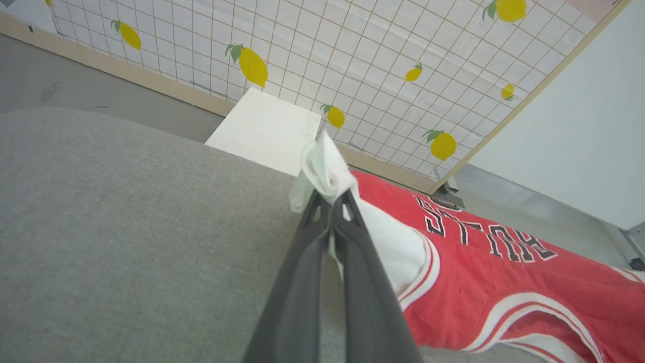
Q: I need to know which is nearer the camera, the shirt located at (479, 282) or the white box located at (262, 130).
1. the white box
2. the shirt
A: 2
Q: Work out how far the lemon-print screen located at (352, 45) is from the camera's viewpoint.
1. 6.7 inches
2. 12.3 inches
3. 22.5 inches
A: 3
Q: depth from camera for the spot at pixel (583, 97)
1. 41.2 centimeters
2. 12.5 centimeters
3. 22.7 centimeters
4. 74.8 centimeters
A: 4
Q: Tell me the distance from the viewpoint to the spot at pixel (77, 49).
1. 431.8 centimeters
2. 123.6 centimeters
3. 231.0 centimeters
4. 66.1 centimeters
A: 4
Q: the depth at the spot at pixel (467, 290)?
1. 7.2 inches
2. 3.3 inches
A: 1
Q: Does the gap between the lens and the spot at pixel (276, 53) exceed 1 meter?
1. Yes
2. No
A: 2
